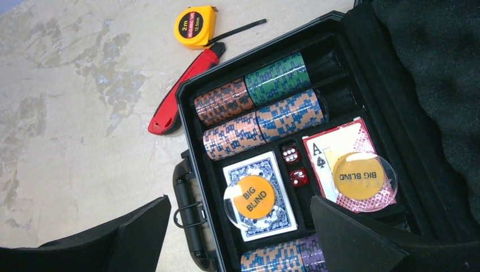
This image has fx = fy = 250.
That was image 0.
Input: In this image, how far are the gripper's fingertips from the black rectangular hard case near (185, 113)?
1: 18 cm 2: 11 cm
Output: 1
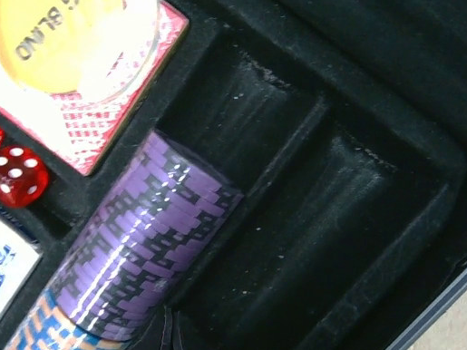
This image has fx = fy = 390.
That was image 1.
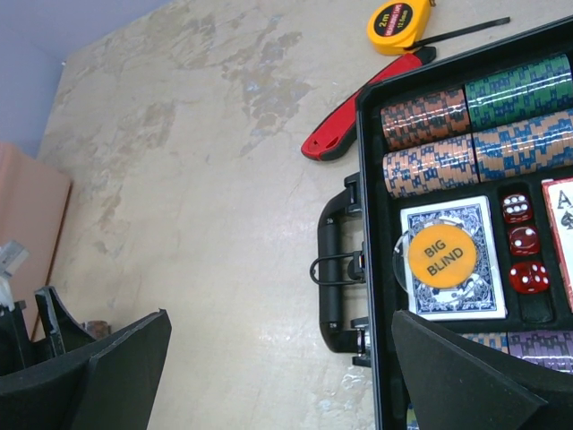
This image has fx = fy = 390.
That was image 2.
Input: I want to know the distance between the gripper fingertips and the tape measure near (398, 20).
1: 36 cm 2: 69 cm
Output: 1
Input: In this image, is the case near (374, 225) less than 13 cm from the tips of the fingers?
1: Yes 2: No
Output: 2
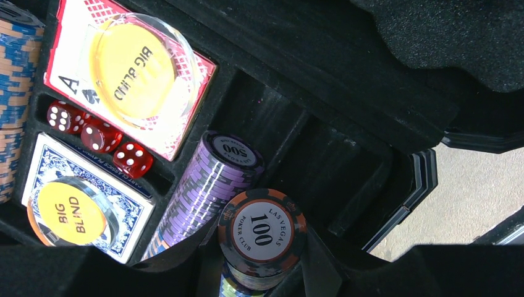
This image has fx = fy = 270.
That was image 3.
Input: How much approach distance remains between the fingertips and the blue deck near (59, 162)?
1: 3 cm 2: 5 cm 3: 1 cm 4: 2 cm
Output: 2
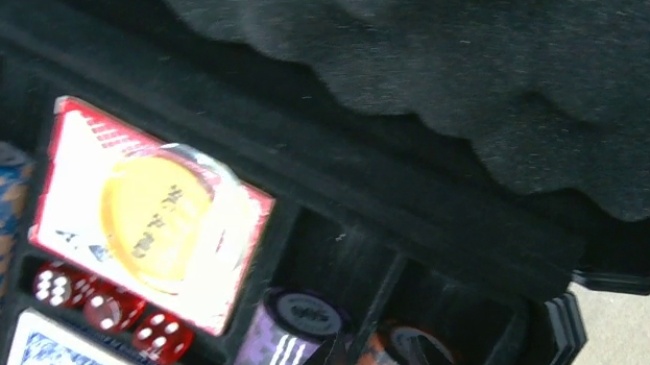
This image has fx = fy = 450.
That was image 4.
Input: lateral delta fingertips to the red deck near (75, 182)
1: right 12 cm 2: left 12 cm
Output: 2
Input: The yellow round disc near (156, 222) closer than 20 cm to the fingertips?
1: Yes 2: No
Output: 1
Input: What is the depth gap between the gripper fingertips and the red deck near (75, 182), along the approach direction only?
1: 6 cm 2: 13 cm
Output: 1
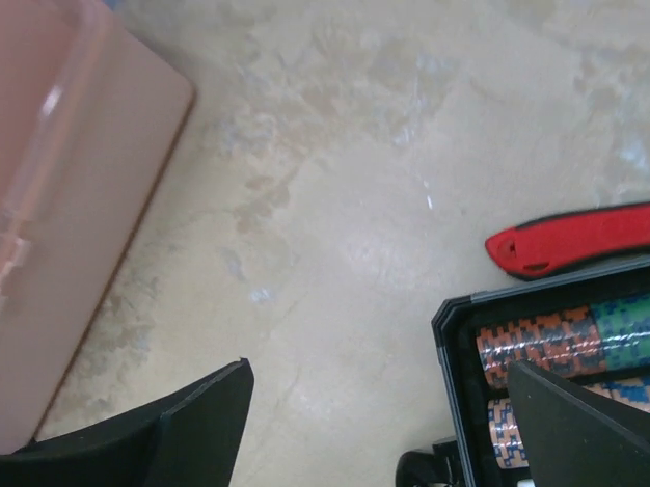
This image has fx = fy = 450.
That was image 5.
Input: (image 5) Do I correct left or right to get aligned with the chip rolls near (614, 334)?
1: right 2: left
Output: 1
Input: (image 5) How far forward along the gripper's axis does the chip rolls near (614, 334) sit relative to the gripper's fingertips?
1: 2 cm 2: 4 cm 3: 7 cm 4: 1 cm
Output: 3
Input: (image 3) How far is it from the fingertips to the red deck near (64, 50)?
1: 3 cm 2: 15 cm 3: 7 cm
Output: 2
